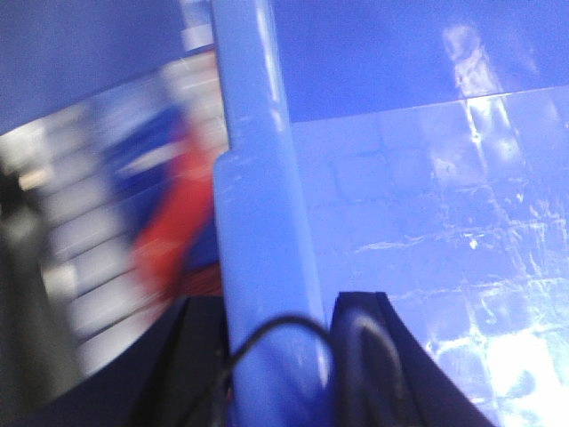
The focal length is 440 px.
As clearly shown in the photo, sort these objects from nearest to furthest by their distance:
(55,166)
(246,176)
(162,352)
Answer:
1. (162,352)
2. (246,176)
3. (55,166)

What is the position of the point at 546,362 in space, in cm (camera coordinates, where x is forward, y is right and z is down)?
(25.9, 15.9, 9.8)

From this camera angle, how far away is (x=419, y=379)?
7.5cm

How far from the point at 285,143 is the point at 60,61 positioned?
0.422 meters

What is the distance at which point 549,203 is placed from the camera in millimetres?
291

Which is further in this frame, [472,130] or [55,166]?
[55,166]

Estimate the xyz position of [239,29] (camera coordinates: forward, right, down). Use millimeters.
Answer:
(108, -8, -41)

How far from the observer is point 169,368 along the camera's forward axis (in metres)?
0.082

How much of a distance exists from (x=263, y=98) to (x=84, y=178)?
1.194 feet

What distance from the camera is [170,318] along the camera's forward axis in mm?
97

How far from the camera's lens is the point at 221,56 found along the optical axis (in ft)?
0.334

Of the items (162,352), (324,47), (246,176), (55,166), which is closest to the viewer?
(162,352)

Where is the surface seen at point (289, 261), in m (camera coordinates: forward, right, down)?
(0.096, 0.003, 0.015)

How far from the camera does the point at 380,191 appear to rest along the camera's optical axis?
295mm

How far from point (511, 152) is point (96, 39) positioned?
397mm

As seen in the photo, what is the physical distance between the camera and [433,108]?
1.016ft

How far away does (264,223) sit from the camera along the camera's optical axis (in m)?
0.100

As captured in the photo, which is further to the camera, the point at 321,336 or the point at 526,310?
the point at 526,310

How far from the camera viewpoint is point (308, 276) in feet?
0.312

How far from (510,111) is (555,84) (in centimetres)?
3.7

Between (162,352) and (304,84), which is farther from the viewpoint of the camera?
(304,84)

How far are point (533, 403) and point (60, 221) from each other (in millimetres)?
383
